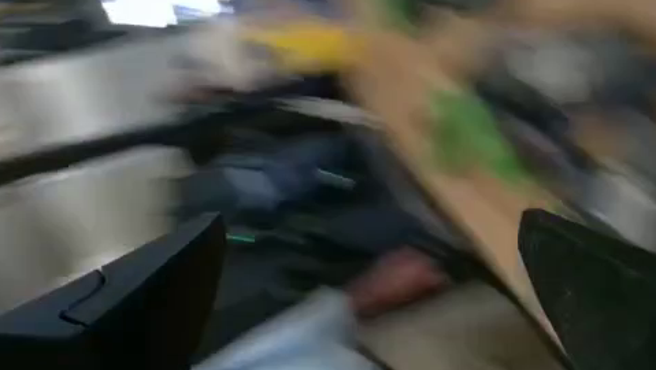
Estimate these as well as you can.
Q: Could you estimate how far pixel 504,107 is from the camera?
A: around 12.4 inches
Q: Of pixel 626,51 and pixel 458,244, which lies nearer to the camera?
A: pixel 626,51
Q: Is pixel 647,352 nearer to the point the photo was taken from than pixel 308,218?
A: yes
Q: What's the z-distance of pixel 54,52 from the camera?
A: around 94.2 inches
